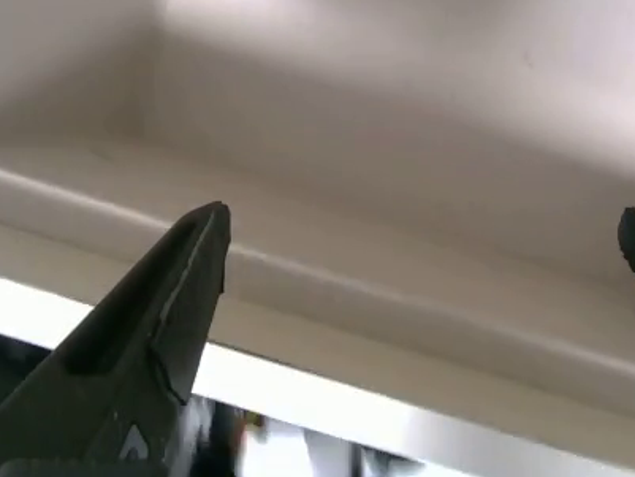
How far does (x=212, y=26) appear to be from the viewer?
30.0cm

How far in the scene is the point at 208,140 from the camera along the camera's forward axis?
0.32 meters

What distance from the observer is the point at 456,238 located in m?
0.30

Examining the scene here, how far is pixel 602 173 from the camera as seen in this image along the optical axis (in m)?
0.27

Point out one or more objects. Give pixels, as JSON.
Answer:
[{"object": "drawer", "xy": [360, 330]}]

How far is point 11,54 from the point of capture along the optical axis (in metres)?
0.23

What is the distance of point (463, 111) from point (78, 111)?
0.20 metres

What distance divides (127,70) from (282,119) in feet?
0.28

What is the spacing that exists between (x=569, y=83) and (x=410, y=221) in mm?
116

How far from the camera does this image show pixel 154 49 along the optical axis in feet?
1.01

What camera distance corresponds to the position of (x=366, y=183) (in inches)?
11.96

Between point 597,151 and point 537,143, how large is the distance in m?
0.03

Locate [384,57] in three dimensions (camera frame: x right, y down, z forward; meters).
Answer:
(0.037, -0.100, 0.285)

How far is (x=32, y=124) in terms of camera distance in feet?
0.81

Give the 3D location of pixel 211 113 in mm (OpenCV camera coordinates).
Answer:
(-60, -73, 313)
